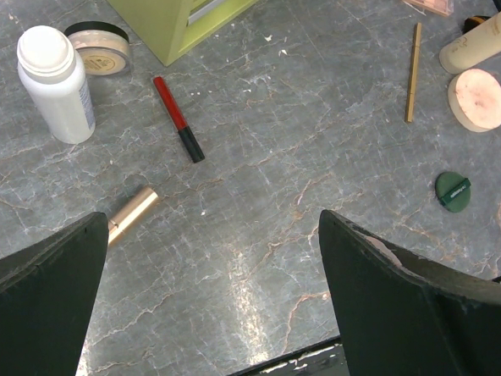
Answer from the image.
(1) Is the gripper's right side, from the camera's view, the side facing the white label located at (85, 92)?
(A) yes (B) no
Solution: (B) no
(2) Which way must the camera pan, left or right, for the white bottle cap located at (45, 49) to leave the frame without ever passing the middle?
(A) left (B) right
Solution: (B) right
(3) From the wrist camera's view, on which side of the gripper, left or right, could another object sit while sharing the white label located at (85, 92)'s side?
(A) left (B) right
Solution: (A) left
